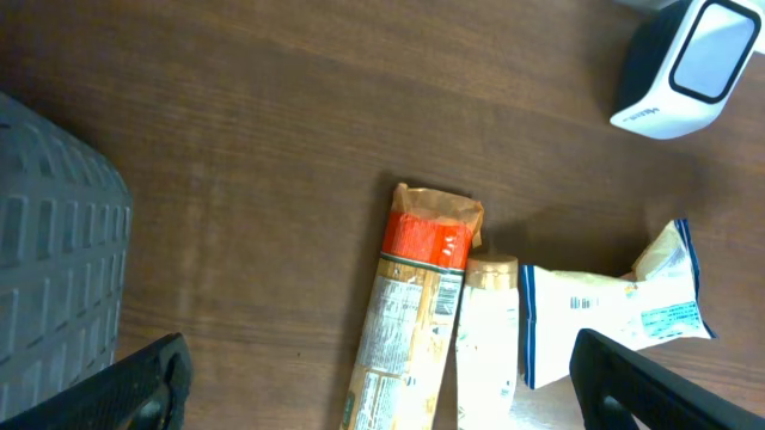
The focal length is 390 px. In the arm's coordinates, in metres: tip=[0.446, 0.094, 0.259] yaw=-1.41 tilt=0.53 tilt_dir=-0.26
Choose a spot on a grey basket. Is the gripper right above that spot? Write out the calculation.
Grey basket: at (65, 195)
Spot straight below the gripper: (315, 258)
Error right in the image ≈ -0.130 m
Error up in the image ≈ 0.045 m
Image right, in the arm's axes = (cos(yaw), sin(yaw)) = (cos(-1.41), sin(-1.41)) = (0.160, -0.987)
Image up, in the arm's axes = (-sin(yaw), cos(yaw)) = (0.987, 0.160)
Move = error right * image right + error up * image up = -0.130 * (0.160, -0.987) + 0.045 * (0.987, 0.160) = (0.024, 0.136) m
Goal = tip + move = (0.446, 0.094) + (0.024, 0.136) = (0.470, 0.230) m
Length of the move = sqrt(0.024^2 + 0.136^2) = 0.138 m
Lined up (within 0.02 m)? 0.138 >= 0.02, so no
